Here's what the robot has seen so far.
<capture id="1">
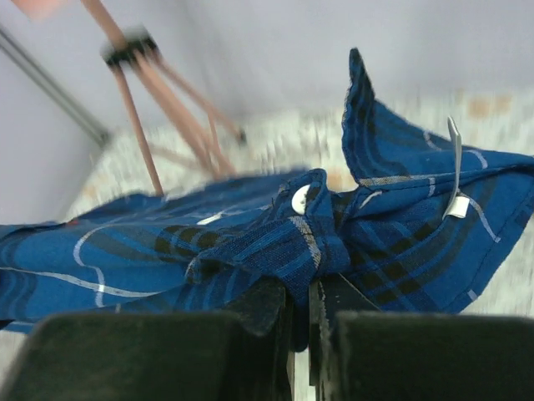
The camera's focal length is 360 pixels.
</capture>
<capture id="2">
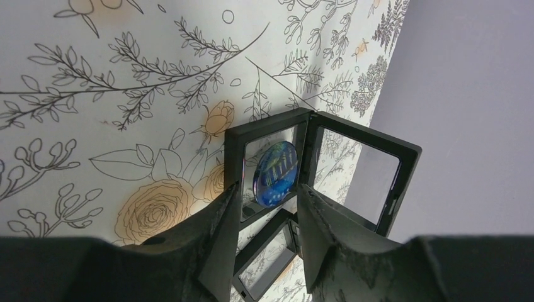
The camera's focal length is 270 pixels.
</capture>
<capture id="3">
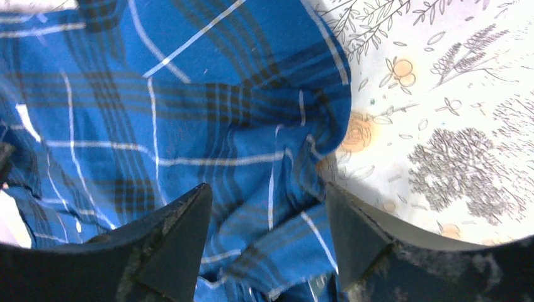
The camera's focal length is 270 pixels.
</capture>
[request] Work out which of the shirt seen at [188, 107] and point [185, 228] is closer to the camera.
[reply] point [185, 228]
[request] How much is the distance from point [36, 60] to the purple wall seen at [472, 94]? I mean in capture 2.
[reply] roughly 314 mm
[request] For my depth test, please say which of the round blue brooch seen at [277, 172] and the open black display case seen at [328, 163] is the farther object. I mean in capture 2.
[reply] the open black display case
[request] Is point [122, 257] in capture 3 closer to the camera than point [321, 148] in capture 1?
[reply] yes
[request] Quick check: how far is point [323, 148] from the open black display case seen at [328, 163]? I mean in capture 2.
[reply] roughly 28 mm
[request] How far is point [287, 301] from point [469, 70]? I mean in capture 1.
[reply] roughly 678 mm
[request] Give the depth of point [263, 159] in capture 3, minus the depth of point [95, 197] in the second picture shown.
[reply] 85 mm
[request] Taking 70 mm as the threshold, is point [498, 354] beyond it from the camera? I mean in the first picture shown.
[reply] no
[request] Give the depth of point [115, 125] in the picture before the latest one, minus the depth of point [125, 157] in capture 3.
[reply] -164 mm
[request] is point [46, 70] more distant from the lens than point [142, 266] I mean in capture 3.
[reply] yes
